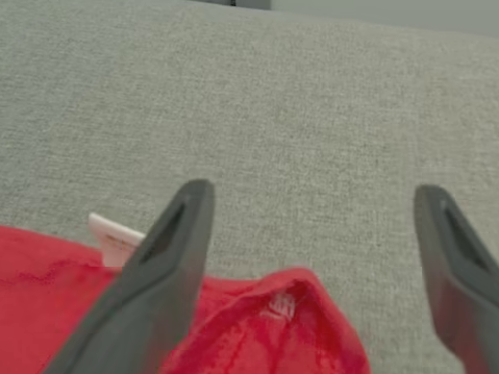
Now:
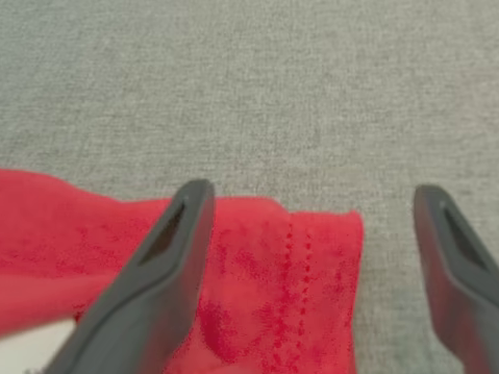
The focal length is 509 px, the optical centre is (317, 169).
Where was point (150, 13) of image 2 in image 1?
[112, 193]
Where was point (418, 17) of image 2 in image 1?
hidden
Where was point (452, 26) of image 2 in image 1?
hidden
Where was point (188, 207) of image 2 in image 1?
on the gripper
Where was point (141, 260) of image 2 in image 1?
on the gripper
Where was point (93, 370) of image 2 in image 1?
on the gripper
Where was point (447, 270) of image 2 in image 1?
on the gripper
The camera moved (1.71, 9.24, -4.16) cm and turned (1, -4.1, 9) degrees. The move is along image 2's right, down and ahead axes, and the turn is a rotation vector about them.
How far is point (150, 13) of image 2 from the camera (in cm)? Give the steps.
Same point in image 1: (112, 193)
Lens distortion: small
Without the rotation = (112, 193) rotated by (-1, 4.1, -9) degrees = (160, 229)
Parallax in y = 229 − 13 = 216 px
Pixels from centre = 229 − 169 = 60 px
Depth = (focal length × move down − pixels from centre × move ahead) ÷ parallax = (509 × 9.24 − 60 × (-4.16)) ÷ 216 = (4703.16 − (-249.6)) ÷ 216 = 4952.76 ÷ 216 = 22.9 cm
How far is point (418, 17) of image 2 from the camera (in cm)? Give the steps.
Same point in image 1: hidden, so can't triangulate
Estimated depth ≈ 21.1 cm
